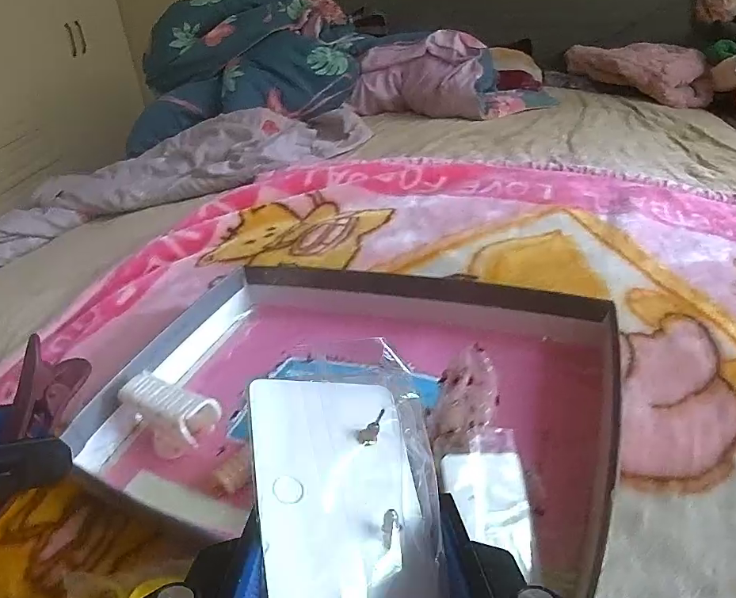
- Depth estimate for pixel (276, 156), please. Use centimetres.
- 86.0 cm.
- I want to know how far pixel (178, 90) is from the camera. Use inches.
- 47.0 in.
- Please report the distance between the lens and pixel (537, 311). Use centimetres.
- 32.1 cm.
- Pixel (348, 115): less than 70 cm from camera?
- No.
